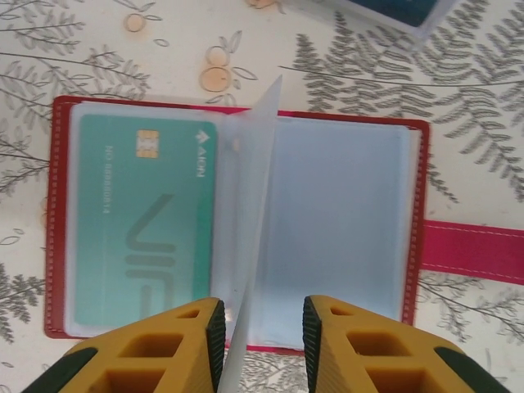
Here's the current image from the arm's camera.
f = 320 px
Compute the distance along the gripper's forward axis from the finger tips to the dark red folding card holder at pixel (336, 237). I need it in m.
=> 0.048 m
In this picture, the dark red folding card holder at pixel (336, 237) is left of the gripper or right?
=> right
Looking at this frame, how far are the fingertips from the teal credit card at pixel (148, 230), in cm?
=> 6.3 cm
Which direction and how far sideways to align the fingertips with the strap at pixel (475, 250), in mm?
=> right: 91 mm
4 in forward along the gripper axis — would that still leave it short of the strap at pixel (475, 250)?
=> no
